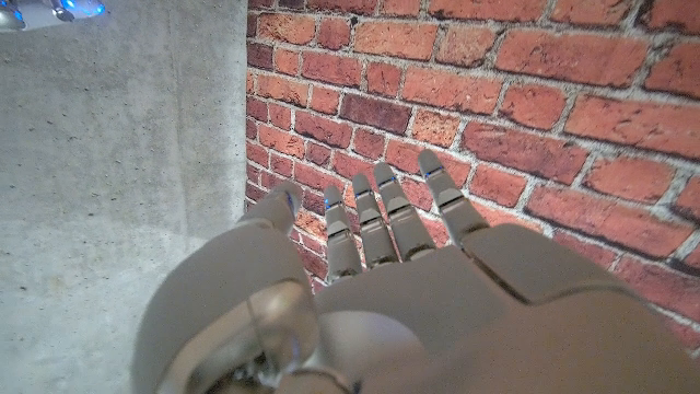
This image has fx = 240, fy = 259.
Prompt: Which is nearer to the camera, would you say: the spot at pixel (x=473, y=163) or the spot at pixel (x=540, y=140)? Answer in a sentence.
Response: From the camera's viewpoint, the closer of the spot at pixel (x=473, y=163) and the spot at pixel (x=540, y=140) is the spot at pixel (x=540, y=140).

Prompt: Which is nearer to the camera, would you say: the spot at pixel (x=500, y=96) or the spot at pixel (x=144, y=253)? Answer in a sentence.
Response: From the camera's viewpoint, the closer of the spot at pixel (x=500, y=96) and the spot at pixel (x=144, y=253) is the spot at pixel (x=500, y=96).

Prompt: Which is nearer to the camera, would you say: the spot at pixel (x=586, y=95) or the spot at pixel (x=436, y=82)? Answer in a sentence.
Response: From the camera's viewpoint, the closer of the spot at pixel (x=586, y=95) and the spot at pixel (x=436, y=82) is the spot at pixel (x=586, y=95).

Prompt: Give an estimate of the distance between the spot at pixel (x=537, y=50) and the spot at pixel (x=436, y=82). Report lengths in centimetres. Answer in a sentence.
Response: The estimated distance from the spot at pixel (x=436, y=82) to the spot at pixel (x=537, y=50) is 15.6 cm.

